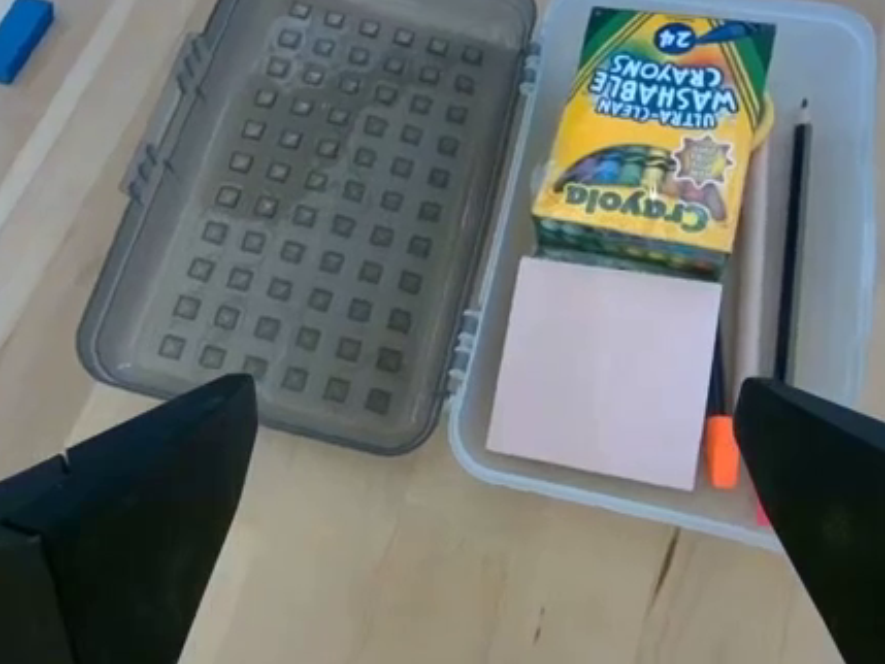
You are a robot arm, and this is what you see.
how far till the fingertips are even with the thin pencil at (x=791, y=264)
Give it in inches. approx. 6.3 inches
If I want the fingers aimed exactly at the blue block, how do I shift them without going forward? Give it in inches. 9.2 inches to the left / 2.3 inches up
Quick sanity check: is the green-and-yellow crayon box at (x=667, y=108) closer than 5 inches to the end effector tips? no
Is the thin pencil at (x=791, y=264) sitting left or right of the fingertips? right
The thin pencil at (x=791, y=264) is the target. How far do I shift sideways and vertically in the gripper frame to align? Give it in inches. 5.3 inches to the right / 0.9 inches down
